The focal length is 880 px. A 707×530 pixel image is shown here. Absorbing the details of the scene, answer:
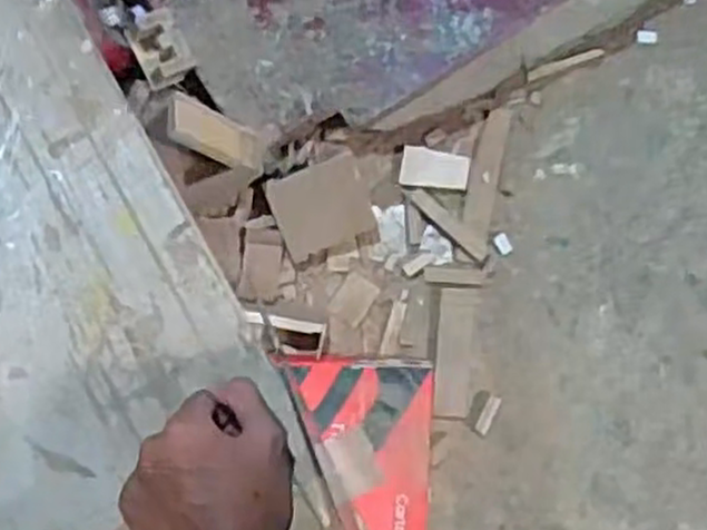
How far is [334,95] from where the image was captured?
46.23 inches

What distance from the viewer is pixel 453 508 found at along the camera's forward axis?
1237 millimetres

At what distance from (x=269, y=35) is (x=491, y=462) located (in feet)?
2.169

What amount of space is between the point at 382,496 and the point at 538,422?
0.782 feet

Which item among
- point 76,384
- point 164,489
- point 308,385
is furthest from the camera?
point 308,385

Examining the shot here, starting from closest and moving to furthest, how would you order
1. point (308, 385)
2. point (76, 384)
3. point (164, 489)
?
point (164, 489) < point (76, 384) < point (308, 385)

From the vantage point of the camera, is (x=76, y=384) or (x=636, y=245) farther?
(x=636, y=245)

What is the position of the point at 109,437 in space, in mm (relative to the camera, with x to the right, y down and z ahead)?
(-158, 112, 571)

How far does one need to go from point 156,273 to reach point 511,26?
0.741 metres

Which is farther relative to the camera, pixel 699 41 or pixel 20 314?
pixel 699 41

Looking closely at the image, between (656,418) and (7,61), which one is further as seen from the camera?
(656,418)

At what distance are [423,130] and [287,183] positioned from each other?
0.207m

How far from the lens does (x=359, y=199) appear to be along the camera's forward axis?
1.247 metres

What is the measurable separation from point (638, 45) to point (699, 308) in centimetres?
37.9

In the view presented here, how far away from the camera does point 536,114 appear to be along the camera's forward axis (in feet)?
4.139

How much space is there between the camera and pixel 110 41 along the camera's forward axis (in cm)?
118.8

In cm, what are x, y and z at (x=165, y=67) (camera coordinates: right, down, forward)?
(-25.2, -26.5, 117.8)

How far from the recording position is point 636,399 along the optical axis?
47.94 inches

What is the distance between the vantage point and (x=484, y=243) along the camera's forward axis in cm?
124.2

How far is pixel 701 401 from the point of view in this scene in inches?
47.48

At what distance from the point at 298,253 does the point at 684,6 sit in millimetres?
633

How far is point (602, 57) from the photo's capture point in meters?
1.248

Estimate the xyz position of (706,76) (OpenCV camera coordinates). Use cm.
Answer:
(49.4, -26.4, 124.2)
